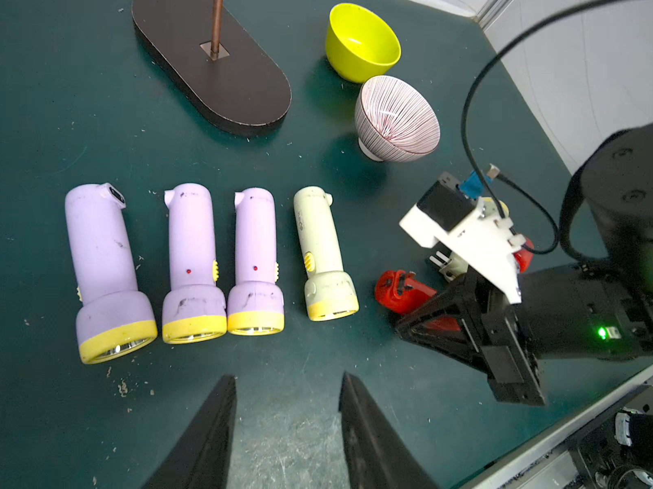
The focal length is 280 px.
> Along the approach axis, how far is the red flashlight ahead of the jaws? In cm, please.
~14.8 cm
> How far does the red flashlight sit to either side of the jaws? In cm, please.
right 10.6 cm
